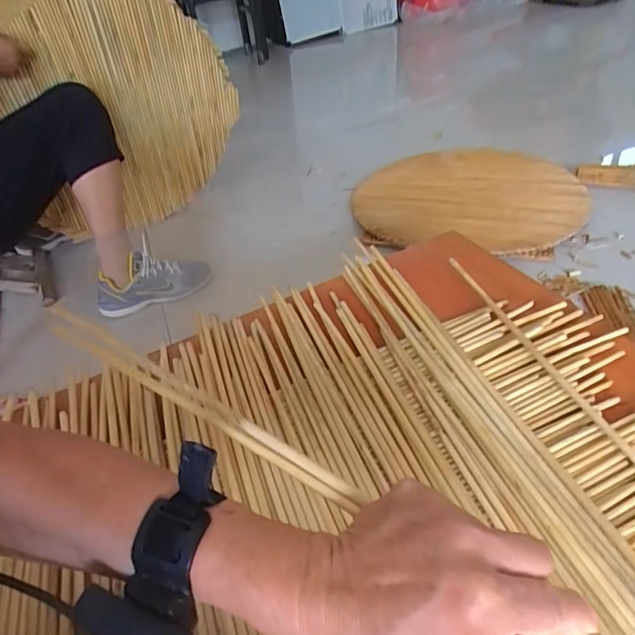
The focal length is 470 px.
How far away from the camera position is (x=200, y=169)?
133.9 cm

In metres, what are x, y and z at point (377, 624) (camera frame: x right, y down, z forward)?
(0.028, 0.143, 0.220)

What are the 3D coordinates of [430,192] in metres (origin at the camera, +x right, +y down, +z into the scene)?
(0.306, -0.337, 1.283)

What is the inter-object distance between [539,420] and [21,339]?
3.628 ft

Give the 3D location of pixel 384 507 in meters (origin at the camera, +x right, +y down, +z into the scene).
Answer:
(0.037, 0.105, 0.262)

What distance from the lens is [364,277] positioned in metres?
0.633

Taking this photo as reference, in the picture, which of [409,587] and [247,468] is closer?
[409,587]

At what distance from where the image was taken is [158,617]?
0.253 metres

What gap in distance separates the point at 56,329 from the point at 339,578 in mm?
1077

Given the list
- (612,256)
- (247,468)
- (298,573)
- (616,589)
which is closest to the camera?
(298,573)

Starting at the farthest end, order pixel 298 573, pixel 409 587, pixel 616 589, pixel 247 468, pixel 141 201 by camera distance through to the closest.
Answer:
pixel 141 201
pixel 247 468
pixel 616 589
pixel 298 573
pixel 409 587

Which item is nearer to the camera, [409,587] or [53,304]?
[409,587]

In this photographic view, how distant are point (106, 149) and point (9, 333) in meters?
0.485

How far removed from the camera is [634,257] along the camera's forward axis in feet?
3.371

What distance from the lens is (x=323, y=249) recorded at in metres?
1.266

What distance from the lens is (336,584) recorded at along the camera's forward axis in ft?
0.783

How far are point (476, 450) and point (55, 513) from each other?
332 millimetres

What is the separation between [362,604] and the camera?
228 millimetres

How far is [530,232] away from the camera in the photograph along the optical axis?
1.110 meters

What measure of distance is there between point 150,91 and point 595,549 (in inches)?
46.77

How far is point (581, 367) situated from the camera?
0.495m

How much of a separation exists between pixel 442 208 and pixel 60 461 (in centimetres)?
110.5

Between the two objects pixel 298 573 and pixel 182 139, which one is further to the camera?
pixel 182 139
